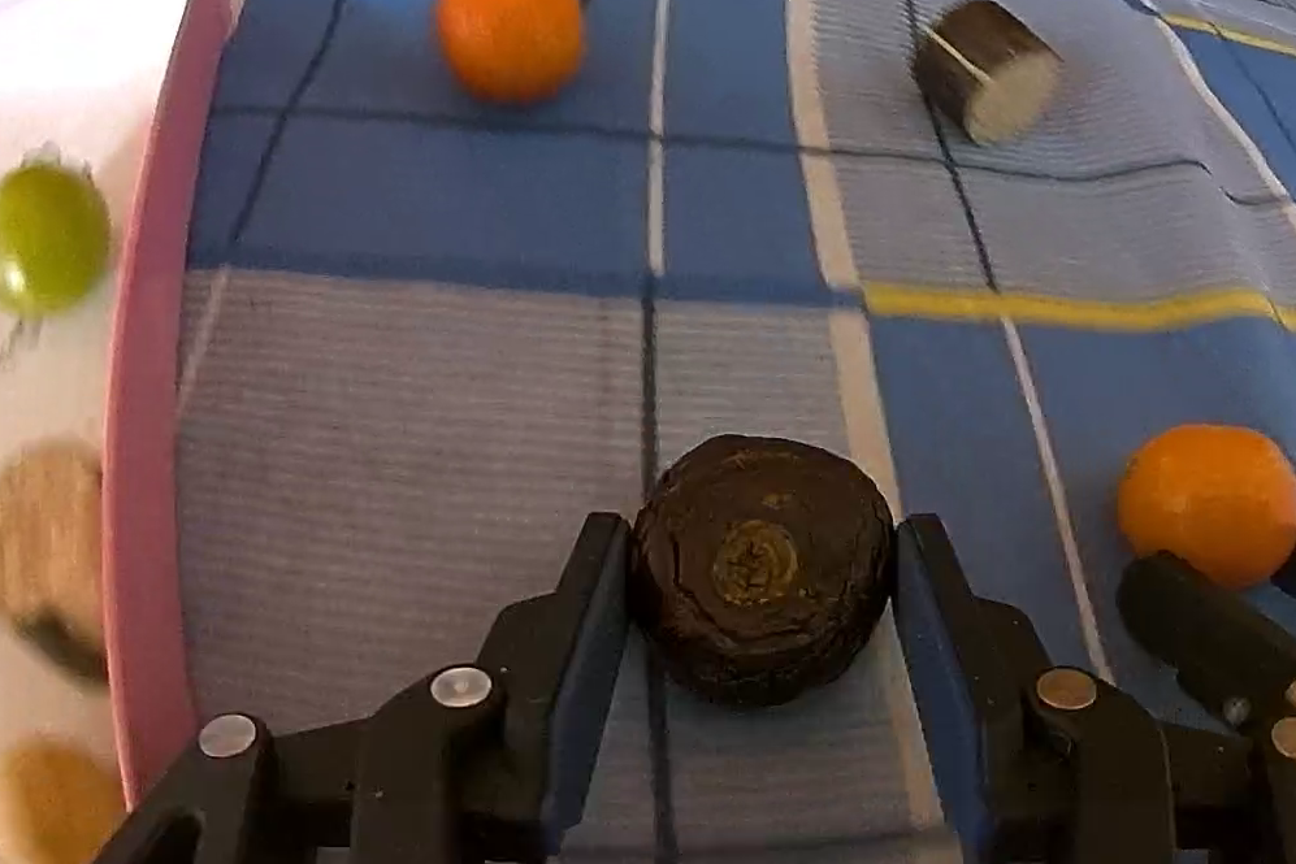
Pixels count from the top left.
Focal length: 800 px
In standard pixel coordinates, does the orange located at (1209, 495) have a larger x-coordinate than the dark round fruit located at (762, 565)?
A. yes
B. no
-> A.
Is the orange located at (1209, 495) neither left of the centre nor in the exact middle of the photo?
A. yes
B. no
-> A.
